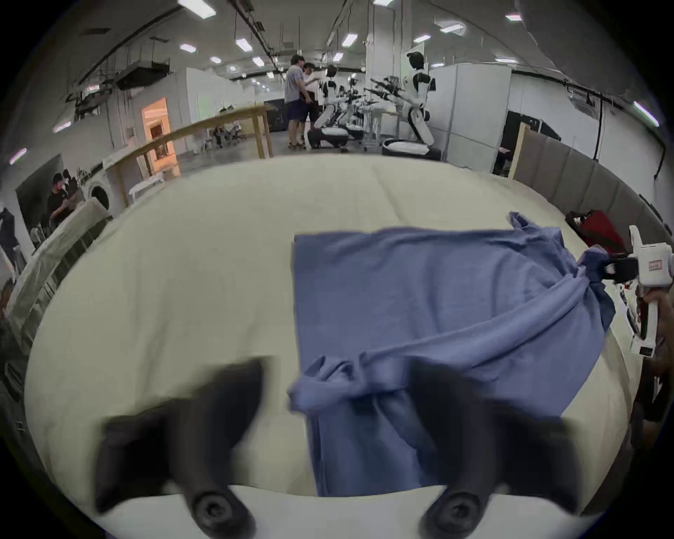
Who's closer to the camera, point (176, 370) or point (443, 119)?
Point (176, 370)
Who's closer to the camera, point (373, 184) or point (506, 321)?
Point (506, 321)
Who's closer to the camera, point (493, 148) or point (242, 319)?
Point (242, 319)
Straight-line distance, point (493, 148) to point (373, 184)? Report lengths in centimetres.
266.7 centimeters
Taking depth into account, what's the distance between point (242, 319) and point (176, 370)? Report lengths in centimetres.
8.6 centimeters
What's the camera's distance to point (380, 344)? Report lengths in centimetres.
15.5 centimeters
